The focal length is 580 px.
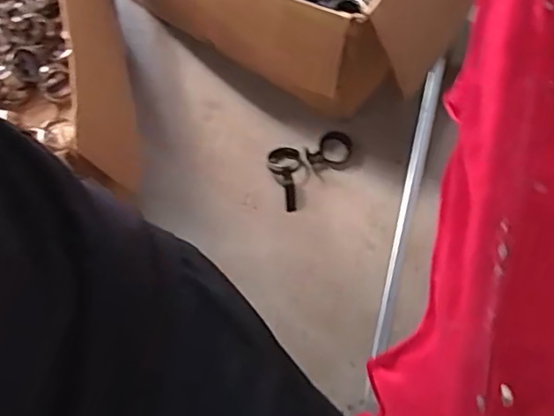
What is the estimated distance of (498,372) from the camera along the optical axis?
395 mm

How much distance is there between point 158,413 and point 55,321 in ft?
0.363

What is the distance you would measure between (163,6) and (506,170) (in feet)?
3.210

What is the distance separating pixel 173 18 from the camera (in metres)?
1.238

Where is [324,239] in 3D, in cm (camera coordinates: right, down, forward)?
(9.5, 6.1, 114.9)

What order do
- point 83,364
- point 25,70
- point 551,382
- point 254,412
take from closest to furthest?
point 551,382
point 83,364
point 254,412
point 25,70

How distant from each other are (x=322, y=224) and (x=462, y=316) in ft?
2.411

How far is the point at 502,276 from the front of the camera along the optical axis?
41.7cm

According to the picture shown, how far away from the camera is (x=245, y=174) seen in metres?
1.181

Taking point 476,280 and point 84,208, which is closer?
point 476,280

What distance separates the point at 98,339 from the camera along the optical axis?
0.464 m

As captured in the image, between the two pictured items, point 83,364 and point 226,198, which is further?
point 226,198

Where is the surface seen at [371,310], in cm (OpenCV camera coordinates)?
(17.7, 19.0, 108.8)

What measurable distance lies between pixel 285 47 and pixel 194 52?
399mm

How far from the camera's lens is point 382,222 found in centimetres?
113.9

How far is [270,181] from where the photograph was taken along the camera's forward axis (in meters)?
1.176

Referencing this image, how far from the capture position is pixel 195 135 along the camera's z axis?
1.203 m

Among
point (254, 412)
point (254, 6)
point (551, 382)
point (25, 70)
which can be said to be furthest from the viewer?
point (25, 70)

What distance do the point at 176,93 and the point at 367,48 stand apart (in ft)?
1.484

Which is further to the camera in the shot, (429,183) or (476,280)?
(429,183)

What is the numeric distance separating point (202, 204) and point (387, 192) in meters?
0.376

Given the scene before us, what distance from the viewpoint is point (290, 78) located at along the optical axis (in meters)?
1.069

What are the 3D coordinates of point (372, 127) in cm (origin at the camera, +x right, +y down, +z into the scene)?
(20.3, -17.2, 121.5)
